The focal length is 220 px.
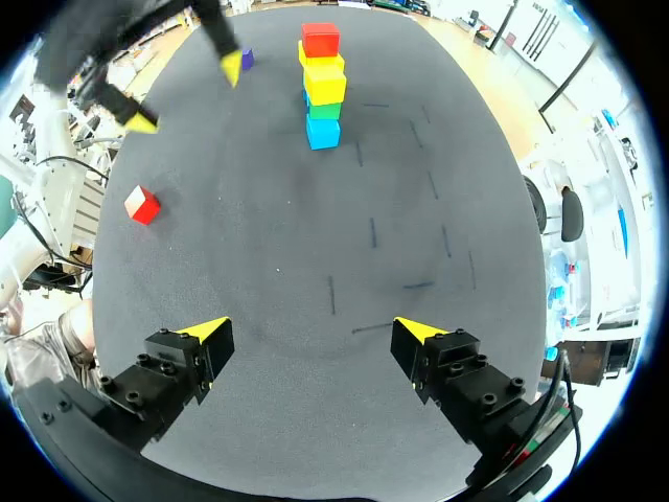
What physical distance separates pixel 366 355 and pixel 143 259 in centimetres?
26.7

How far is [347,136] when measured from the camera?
234 mm

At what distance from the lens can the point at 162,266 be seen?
0.654 ft

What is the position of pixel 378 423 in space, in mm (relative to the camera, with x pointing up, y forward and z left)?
(-186, 169, -60)

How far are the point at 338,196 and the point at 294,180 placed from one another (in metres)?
0.048

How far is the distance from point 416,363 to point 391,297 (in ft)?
0.408

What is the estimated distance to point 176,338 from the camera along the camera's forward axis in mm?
66

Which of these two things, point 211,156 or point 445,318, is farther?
point 211,156

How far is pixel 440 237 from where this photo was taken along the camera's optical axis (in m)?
0.210

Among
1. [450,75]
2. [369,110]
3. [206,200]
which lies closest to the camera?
[206,200]

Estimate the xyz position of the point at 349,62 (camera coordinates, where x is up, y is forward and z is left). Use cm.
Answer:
(30.1, 27.2, -4.6)

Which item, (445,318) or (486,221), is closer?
(445,318)

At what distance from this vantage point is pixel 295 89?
25.2cm

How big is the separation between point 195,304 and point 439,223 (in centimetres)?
26.8

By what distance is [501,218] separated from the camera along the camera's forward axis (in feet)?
0.714

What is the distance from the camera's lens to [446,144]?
238 mm

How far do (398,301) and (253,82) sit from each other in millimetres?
354

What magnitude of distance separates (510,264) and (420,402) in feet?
0.656

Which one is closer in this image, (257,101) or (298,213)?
(298,213)

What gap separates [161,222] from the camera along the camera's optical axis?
8.25 inches

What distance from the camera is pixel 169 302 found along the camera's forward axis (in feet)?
0.628

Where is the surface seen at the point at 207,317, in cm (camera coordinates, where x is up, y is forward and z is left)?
(-7.2, 19.0, 11.3)

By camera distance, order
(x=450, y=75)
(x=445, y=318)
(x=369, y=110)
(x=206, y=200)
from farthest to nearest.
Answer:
(x=450, y=75) > (x=369, y=110) > (x=206, y=200) > (x=445, y=318)
